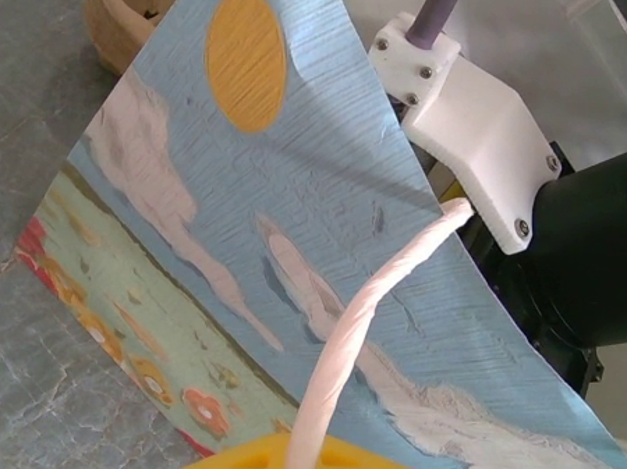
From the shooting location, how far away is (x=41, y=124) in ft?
1.10

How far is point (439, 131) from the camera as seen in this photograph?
0.17m

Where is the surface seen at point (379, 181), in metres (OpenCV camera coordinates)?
(0.014, -0.011, 0.121)

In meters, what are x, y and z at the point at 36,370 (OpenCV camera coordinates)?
(-0.152, 0.075, 0.290)

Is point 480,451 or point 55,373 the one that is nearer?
point 480,451

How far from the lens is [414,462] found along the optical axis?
0.597ft

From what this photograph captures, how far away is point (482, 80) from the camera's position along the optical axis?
0.18m

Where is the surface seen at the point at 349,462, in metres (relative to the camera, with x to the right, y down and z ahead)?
(0.005, 0.033, 0.078)

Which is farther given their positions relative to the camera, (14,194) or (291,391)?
(14,194)

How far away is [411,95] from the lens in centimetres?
16.8

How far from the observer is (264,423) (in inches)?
9.60

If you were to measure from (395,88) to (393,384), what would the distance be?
89mm

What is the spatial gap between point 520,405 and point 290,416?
109 millimetres

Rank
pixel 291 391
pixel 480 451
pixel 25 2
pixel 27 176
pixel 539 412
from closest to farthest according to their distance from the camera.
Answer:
pixel 539 412
pixel 480 451
pixel 291 391
pixel 27 176
pixel 25 2

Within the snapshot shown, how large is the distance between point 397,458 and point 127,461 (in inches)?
7.37

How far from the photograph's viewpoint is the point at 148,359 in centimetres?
27.8

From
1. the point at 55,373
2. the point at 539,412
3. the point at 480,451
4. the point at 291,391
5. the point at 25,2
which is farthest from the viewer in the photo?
the point at 25,2

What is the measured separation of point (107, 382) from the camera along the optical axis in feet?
1.02

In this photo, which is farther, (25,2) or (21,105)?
(25,2)

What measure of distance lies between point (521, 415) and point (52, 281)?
0.25 metres

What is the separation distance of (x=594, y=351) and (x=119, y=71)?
303 millimetres

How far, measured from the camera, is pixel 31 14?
1.161ft
